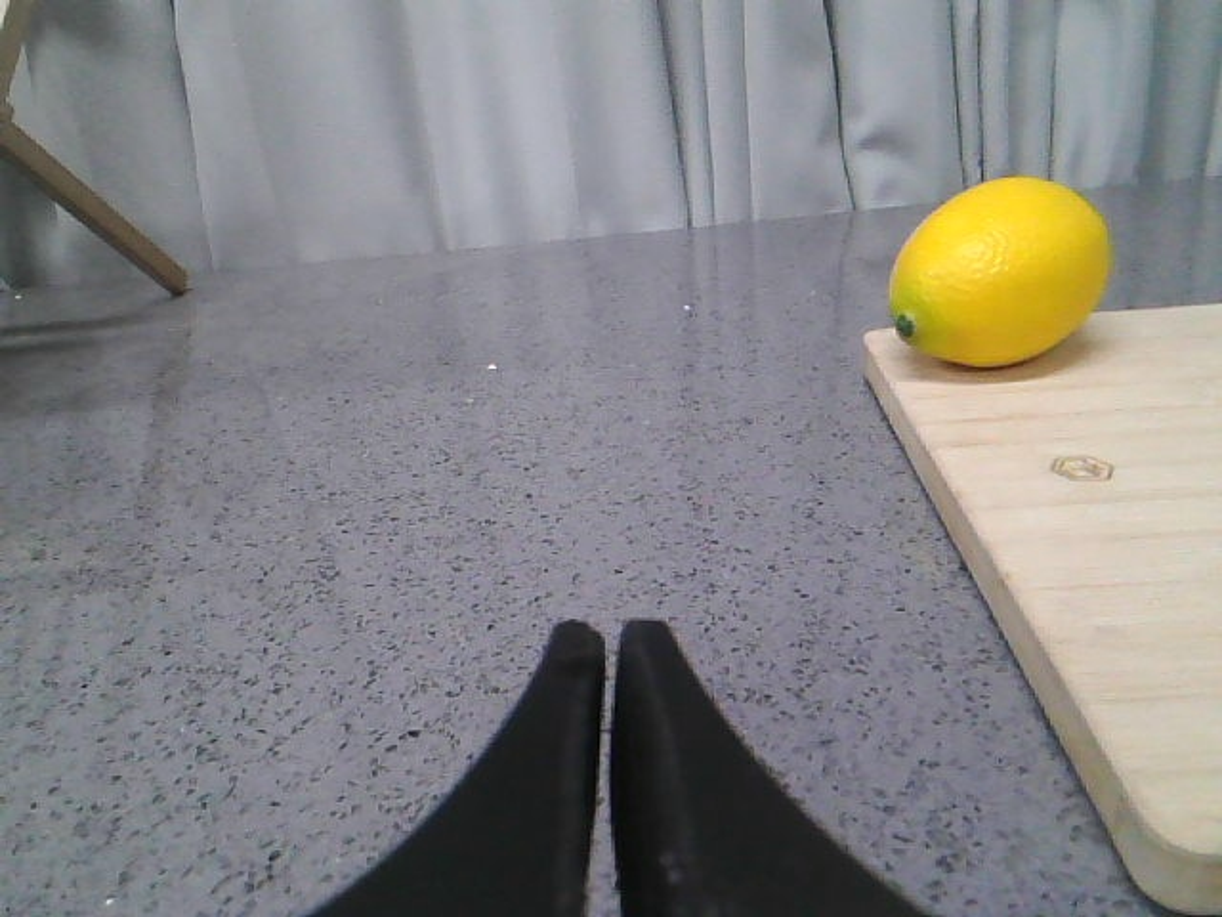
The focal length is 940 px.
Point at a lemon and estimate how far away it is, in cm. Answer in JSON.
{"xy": [1001, 270], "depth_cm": 33.4}
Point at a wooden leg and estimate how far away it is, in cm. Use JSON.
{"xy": [86, 207], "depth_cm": 58.7}
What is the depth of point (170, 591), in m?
0.315
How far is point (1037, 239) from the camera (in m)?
0.336
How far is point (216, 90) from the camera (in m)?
0.685
